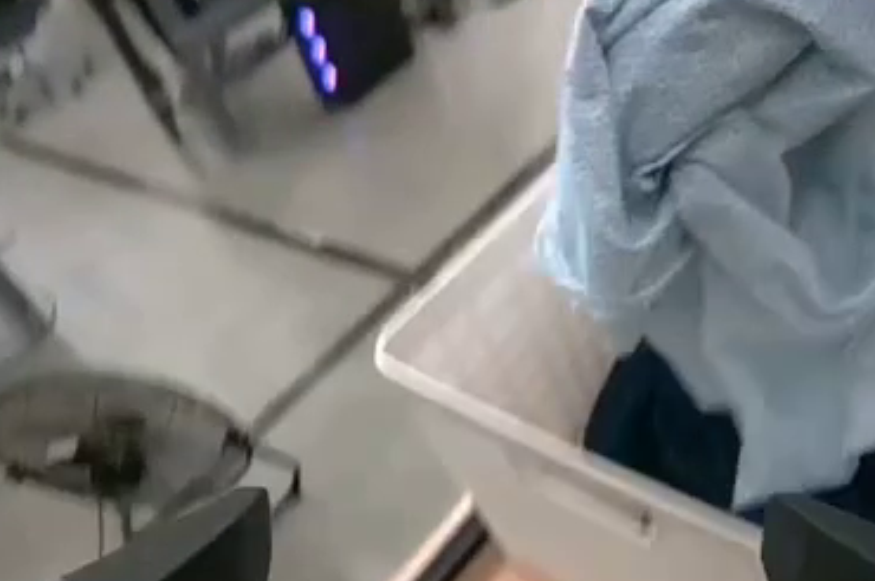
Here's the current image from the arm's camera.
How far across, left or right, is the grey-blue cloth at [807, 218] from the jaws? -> Roughly 5.4 inches right for the grey-blue cloth at [807, 218].
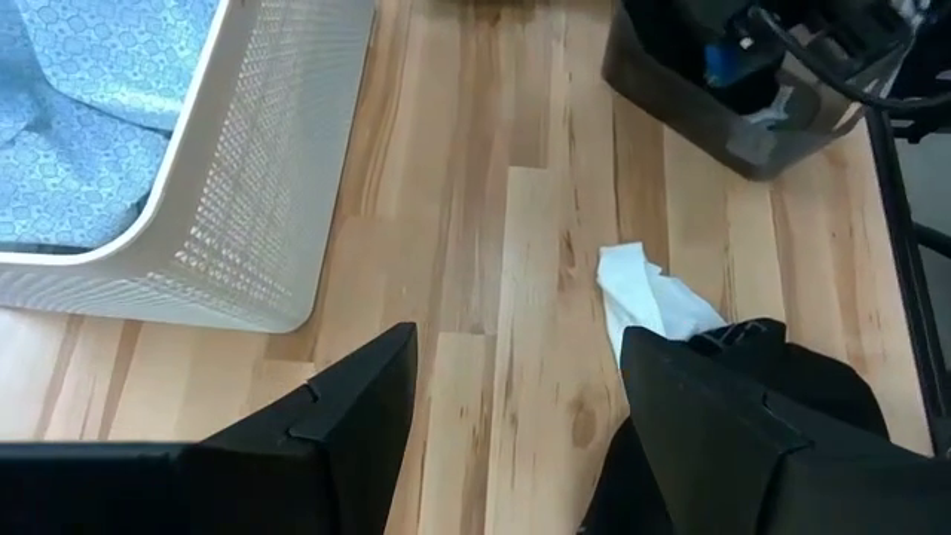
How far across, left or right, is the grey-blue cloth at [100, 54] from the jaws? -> Roughly 8.1 inches left for the grey-blue cloth at [100, 54].
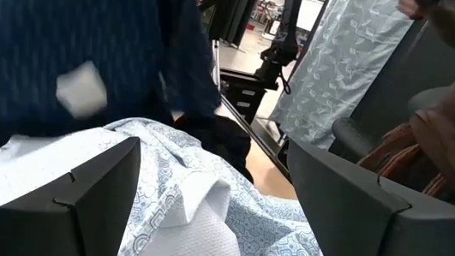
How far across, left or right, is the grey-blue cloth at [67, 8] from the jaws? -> Roughly 5.0 inches left for the grey-blue cloth at [67, 8].
